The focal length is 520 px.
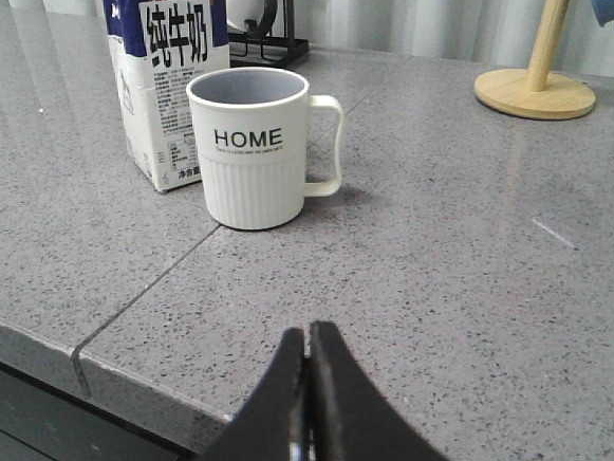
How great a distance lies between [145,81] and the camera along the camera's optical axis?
36.4 centimetres

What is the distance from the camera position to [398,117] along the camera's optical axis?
555 mm

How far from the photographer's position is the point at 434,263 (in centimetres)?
34.9

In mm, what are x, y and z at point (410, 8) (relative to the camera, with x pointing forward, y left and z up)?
(750, -149, 319)

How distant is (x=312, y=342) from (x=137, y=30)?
12.03 inches

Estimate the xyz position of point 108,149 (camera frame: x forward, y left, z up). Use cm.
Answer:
(49.1, 18.8, 7.6)

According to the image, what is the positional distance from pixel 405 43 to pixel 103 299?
621 mm

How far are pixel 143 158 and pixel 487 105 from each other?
379 millimetres

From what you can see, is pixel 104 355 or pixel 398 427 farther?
pixel 104 355

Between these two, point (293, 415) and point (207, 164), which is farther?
point (207, 164)

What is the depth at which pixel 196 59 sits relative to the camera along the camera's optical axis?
0.379 meters

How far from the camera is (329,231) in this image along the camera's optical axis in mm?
381

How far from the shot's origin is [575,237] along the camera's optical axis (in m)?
0.374

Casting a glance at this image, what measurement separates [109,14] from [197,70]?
6.9 centimetres

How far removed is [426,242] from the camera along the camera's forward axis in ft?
1.209

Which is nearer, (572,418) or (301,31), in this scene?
(572,418)

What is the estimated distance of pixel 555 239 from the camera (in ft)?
1.221

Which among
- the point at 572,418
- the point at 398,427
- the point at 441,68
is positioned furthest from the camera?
the point at 441,68

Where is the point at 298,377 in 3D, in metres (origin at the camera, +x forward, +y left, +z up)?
(0.090, 0.001, -0.025)

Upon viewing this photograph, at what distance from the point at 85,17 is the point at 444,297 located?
874mm

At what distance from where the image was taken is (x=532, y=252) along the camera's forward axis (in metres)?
0.359

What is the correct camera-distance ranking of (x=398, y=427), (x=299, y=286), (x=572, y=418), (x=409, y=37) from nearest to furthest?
(x=398, y=427), (x=572, y=418), (x=299, y=286), (x=409, y=37)

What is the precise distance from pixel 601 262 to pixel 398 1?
0.538 metres
